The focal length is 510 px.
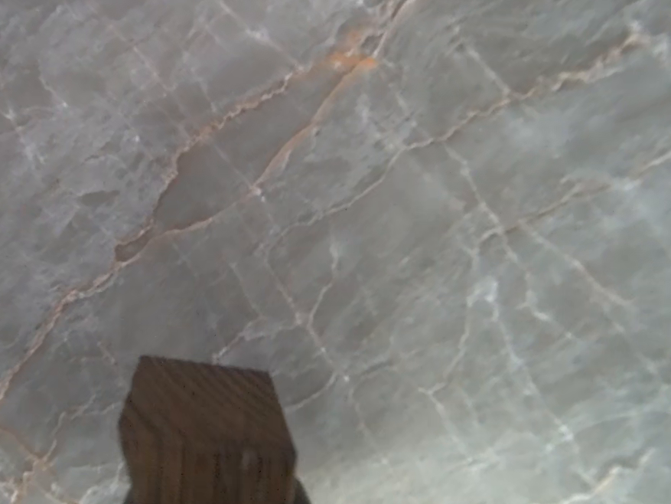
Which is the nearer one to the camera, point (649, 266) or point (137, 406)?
point (137, 406)

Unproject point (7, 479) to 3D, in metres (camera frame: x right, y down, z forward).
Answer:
(-0.083, 0.055, 0.118)

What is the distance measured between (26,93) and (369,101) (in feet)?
0.273

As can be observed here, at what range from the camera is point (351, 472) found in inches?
4.92

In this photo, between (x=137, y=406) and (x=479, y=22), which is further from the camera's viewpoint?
(x=479, y=22)

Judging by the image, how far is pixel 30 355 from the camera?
0.116 meters

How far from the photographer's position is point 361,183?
12.1cm

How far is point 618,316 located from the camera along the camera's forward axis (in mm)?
127

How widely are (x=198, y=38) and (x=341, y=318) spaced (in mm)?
69

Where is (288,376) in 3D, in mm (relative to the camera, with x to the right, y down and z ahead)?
(-12, 27, 122)

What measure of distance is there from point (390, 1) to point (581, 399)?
89mm

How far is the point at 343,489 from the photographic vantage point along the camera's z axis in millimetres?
125

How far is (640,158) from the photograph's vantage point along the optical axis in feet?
0.412

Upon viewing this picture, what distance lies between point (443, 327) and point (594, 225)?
0.036 m

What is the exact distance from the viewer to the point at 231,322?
0.394 ft

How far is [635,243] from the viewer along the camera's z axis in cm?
12.6
